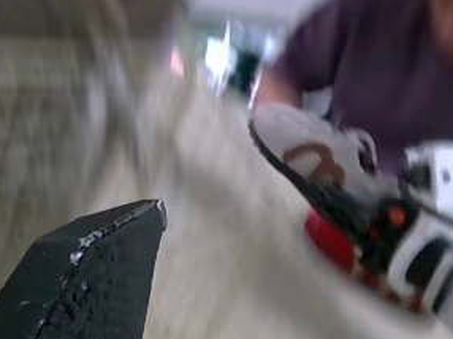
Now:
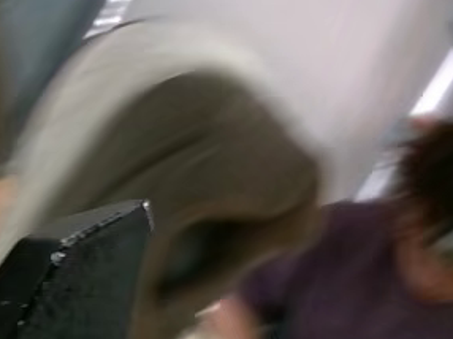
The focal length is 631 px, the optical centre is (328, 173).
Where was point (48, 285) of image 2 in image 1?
on the gripper
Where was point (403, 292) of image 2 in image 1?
[438, 53]
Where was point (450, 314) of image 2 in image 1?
out of view
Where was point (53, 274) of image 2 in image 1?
on the gripper
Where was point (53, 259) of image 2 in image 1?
on the gripper
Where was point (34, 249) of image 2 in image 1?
on the gripper
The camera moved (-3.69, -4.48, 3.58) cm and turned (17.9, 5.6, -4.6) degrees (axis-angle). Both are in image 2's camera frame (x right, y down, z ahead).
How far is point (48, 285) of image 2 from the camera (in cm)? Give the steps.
Same point in image 1: it moves with the camera, so can't triangulate
Depth: about 6.8 cm
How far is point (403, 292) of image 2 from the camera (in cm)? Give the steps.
Same point in image 1: (438, 53)
Lens distortion: small
Corrected for the turn = (438, 53) rotated by (-17.9, -5.6, 4.6) degrees = (375, 259)
Disparity in y = 259 - 292 = -33 px
Pixels from centre = 259 - 173 = 86 px
Depth = (focal length * move down - pixels from centre * move ahead) / disparity = (631 * (-4.48) - 86 * 3.58) / (-33) = (-2826.88 - 307.88) / (-33) = -3134.76 / (-33) = 95.0 cm
